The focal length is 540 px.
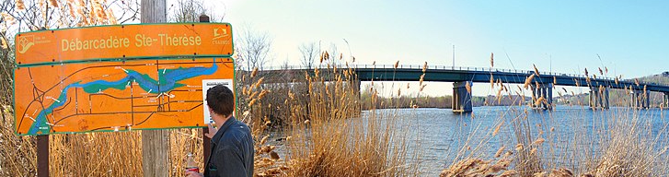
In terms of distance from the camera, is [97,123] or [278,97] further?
[278,97]

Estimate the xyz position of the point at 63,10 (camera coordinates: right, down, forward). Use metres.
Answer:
(-2.01, -0.58, 3.99)

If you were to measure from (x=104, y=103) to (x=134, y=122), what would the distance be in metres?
0.22

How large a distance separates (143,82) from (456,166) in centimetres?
289

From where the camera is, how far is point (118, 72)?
321 centimetres

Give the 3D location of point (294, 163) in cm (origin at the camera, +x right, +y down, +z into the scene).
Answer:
(-36, 68, 486)

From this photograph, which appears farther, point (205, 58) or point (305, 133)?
point (305, 133)

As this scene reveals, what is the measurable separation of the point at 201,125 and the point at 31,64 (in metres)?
1.09

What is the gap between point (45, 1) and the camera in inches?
163

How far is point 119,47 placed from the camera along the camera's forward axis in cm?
319

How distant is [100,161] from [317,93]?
7.50 feet

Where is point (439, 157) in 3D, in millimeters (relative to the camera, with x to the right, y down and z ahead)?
(1714, 1120, 8784)

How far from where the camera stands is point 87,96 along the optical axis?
3.22 metres

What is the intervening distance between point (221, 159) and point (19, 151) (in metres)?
3.02

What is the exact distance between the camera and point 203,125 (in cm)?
331

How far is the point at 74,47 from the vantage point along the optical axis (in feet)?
10.6

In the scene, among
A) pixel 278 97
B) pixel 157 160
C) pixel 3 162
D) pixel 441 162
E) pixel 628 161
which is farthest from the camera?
pixel 278 97

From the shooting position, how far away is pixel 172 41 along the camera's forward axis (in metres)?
3.21

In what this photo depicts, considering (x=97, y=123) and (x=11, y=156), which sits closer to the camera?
(x=97, y=123)

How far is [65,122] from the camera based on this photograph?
3249 mm

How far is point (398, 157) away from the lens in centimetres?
500

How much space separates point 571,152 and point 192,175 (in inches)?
185

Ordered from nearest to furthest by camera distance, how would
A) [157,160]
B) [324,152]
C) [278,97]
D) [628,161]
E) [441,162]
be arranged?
[157,160] < [324,152] < [628,161] < [441,162] < [278,97]
